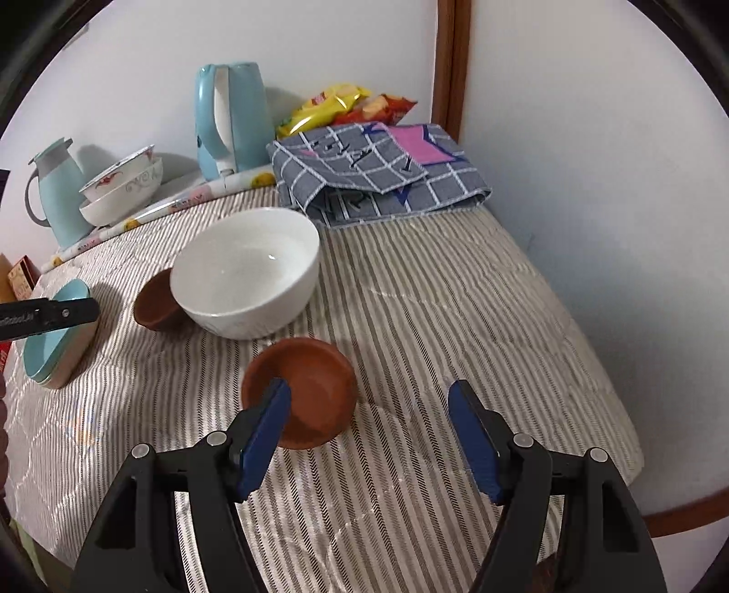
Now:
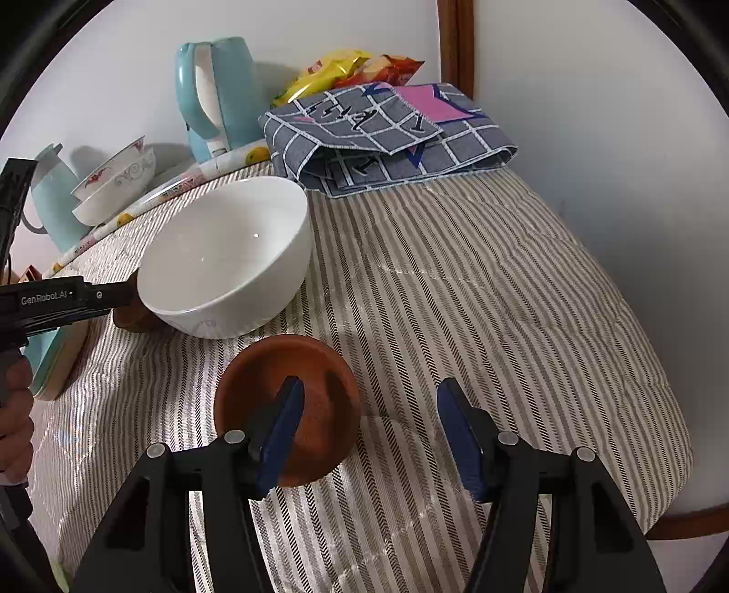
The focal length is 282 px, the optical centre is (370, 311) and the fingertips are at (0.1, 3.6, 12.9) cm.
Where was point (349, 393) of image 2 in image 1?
[346, 384]
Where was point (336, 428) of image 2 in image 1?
[336, 409]
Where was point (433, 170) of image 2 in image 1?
[417, 208]
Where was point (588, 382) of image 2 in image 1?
[536, 385]
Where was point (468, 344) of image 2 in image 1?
[438, 353]
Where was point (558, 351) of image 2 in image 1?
[511, 361]
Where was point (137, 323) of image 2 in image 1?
[161, 321]
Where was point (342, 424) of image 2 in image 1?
[341, 406]
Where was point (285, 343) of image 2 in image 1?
[299, 344]
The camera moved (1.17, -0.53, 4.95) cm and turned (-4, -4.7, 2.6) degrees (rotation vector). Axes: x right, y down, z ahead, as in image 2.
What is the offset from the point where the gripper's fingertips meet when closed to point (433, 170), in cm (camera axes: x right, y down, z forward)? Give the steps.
Same point in image 1: (417, 208)
Lens distortion: too large to triangulate
Depth ≈ 26.2 cm
Right of the camera ≈ 6.6 cm
Down from the camera ≈ -14.6 cm
From the fingertips = (right, down, depth) − fingertips = (6.6, -14.6, 26.2) − (0.1, 3.6, 12.9) = (6.5, -18.2, 13.3) cm
Would the fingertips close on that exact spot? no
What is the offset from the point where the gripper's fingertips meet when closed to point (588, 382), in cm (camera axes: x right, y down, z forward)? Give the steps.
Same point in image 1: (536, 385)
Lens distortion: too large to triangulate
Depth ≈ 13.5 cm
Right of the camera ≈ 13.9 cm
Down from the camera ≈ 4.5 cm
From the fingertips = (right, down, depth) − fingertips = (13.9, 4.5, 13.5) − (0.1, 3.6, 12.9) = (13.8, 0.9, 0.6) cm
Would the fingertips close on that exact spot? no
